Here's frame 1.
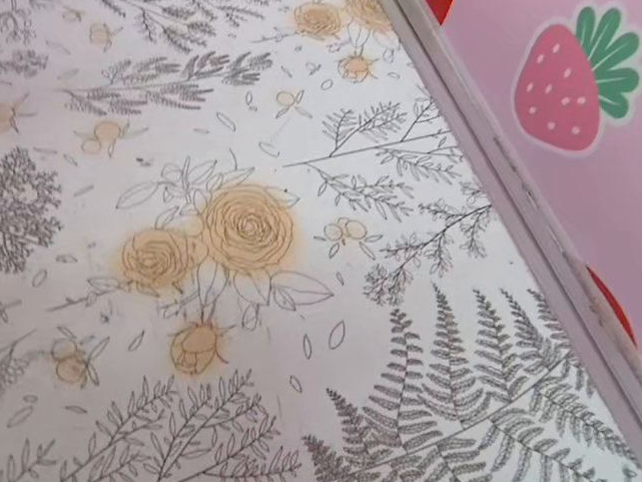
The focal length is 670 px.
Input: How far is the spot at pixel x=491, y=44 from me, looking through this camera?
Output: 41.6 cm
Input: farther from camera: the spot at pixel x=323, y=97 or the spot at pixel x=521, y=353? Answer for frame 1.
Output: The spot at pixel x=323, y=97
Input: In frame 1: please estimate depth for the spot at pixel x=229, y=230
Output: 28.8 cm
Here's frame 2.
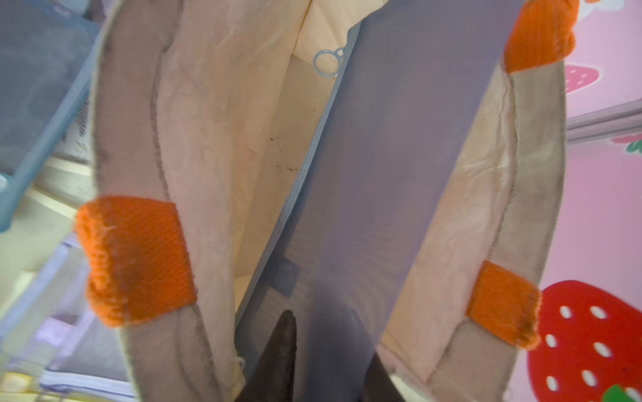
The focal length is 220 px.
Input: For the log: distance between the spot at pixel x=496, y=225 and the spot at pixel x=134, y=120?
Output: 19.5 cm
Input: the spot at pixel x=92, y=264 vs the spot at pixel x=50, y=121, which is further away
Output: The spot at pixel x=50, y=121
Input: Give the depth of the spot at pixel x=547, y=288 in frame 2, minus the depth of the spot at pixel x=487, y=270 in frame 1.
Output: 5.3 cm
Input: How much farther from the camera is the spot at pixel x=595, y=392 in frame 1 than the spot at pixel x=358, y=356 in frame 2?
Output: 22.3 cm
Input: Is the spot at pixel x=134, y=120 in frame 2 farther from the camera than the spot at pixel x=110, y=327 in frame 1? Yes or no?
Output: No
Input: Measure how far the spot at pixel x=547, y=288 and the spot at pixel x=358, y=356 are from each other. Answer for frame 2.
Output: 47.4 cm
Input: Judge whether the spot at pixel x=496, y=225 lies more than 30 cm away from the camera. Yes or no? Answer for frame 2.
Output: No
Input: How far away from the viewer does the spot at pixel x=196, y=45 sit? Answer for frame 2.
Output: 8.1 cm
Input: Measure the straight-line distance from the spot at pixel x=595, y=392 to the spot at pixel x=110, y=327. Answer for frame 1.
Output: 19.7 cm
